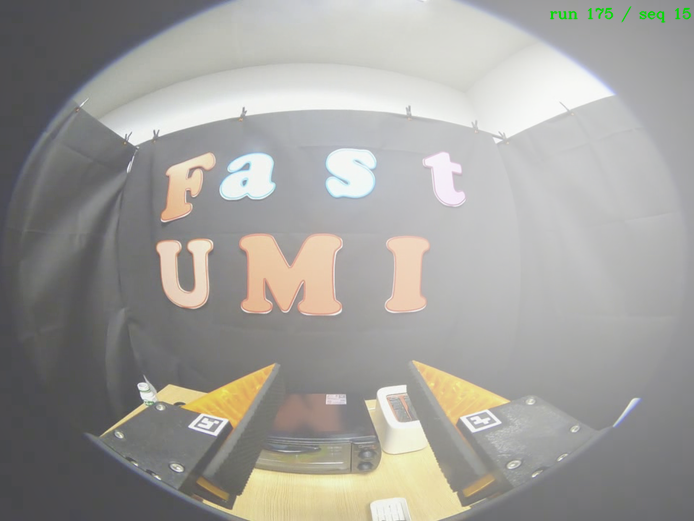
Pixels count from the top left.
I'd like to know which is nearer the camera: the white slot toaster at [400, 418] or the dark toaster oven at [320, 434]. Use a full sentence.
Between the dark toaster oven at [320, 434] and the white slot toaster at [400, 418], the nearer to the camera turns out to be the dark toaster oven.
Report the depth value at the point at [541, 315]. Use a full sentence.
The camera depth at the point at [541, 315] is 69.9cm.
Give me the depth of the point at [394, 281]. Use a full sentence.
Looking through the camera, the point at [394, 281] is about 78.7cm away.
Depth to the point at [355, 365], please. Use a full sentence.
From the lens, the point at [355, 365] is about 75.1cm away.
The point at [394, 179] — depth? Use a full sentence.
In camera coordinates, the point at [394, 179] has a depth of 82.1cm.
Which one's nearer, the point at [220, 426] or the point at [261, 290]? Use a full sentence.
Of the point at [220, 426] and the point at [261, 290], the lower depth value goes to the point at [220, 426].
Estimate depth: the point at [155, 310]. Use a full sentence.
The camera sees the point at [155, 310] at a depth of 73.2cm.
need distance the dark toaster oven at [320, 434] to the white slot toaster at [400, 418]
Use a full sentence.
The 3D distance between the dark toaster oven at [320, 434] and the white slot toaster at [400, 418] comes to 18.8cm.
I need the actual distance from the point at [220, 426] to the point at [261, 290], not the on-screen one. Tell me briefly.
Straight-line distance, the point at [220, 426] to the point at [261, 290]: 72.8cm.
